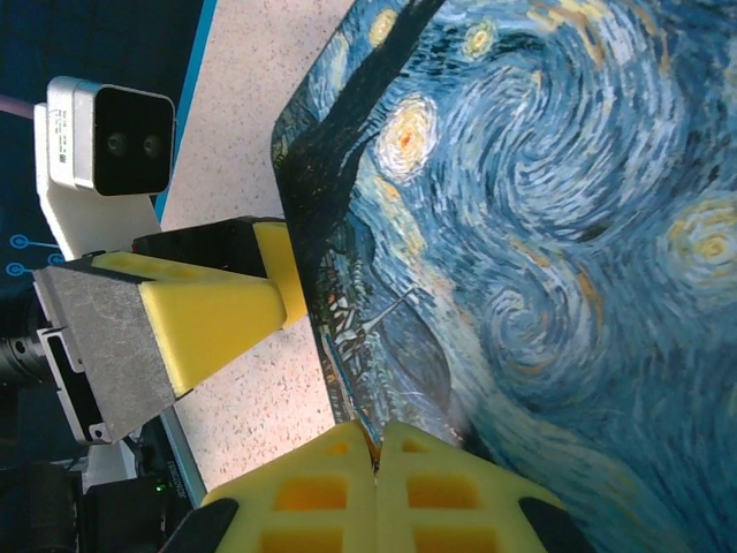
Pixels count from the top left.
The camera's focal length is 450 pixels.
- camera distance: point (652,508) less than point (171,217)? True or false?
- true
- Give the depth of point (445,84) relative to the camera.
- 11.2 cm
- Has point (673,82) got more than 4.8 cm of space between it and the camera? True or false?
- true
